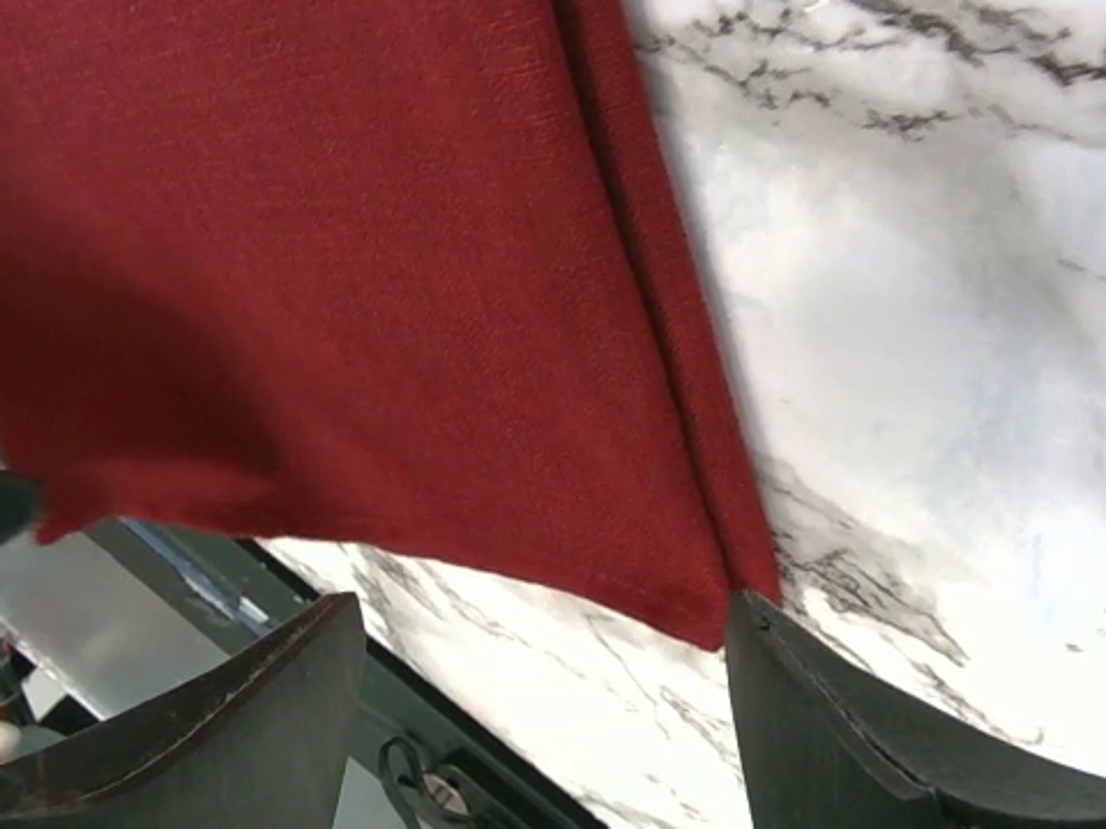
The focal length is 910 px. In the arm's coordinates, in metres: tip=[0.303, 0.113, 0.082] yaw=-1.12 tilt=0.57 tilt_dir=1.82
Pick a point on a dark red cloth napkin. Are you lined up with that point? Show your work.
Dark red cloth napkin: pixel (312, 252)
Going straight down, the gripper lands at: (702, 413)
Error right in the image ≈ -0.108 m
Error up in the image ≈ 0.006 m
Image right, in the arm's axes = (cos(yaw), sin(yaw)) = (cos(-1.12), sin(-1.12)) = (0.436, -0.900)
Image up, in the arm's axes = (-sin(yaw), cos(yaw)) = (0.900, 0.436)
Move = error right · image right + error up · image up = -0.108 · (0.436, -0.900) + 0.006 · (0.900, 0.436) = (-0.042, 0.100) m
New position = tip + move = (0.303, 0.113) + (-0.042, 0.100) = (0.261, 0.213) m
Distance to move = √((-0.042)² + 0.100²) = 0.108 m
Lined up (within 0.02 m)? 0.108 ≥ 0.02, so no
